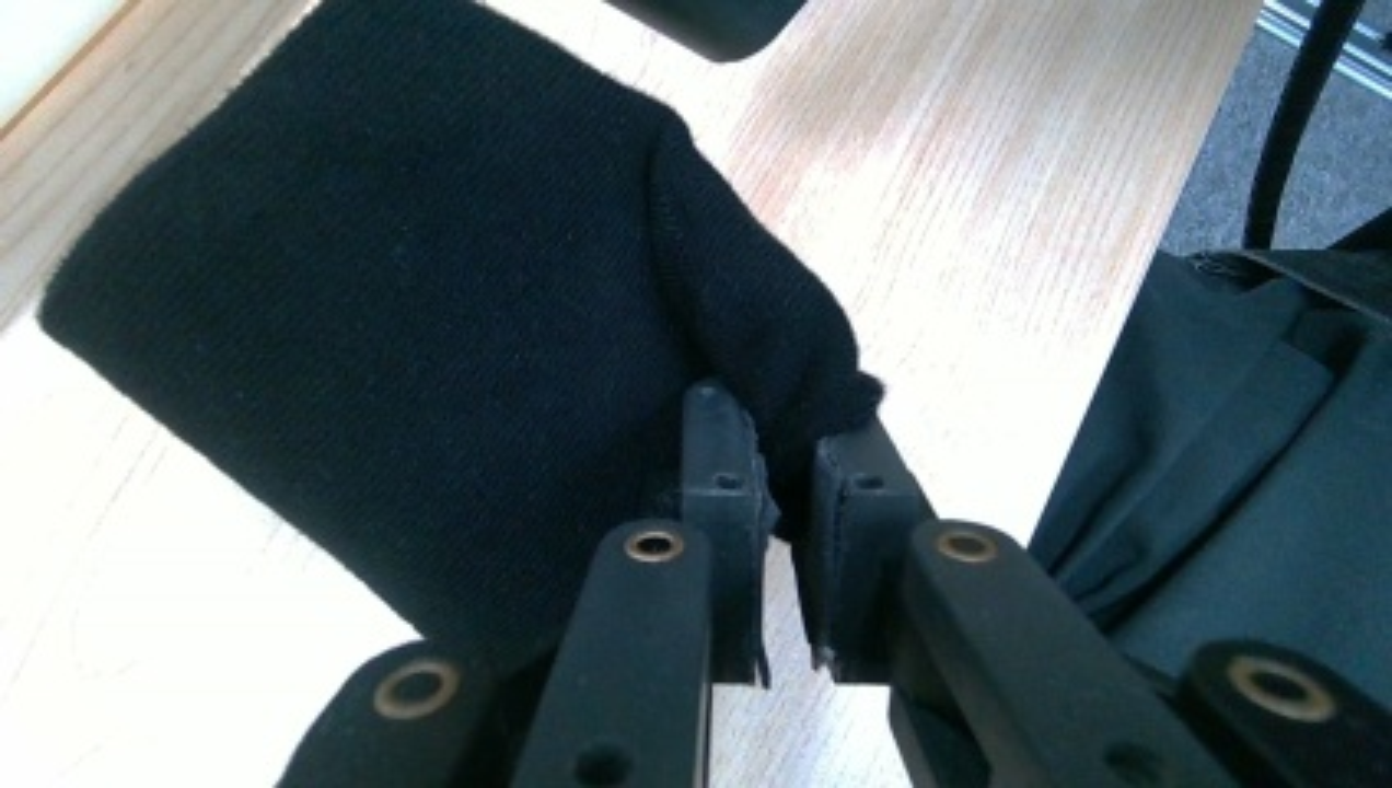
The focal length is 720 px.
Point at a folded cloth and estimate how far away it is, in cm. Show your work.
Position in the image: (428, 313)
Edges: (310, 536), (657, 103)
Size in pixels = √((657 - 310)² + (536 - 103)²) = 555 px
True size ≈ 6.8 cm
Distance = focal length · true size / size in pixels = 720 · 6.8 / 555 = 8.8 cm
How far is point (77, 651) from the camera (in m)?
0.113
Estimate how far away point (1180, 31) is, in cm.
16.0
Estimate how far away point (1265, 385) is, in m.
0.205
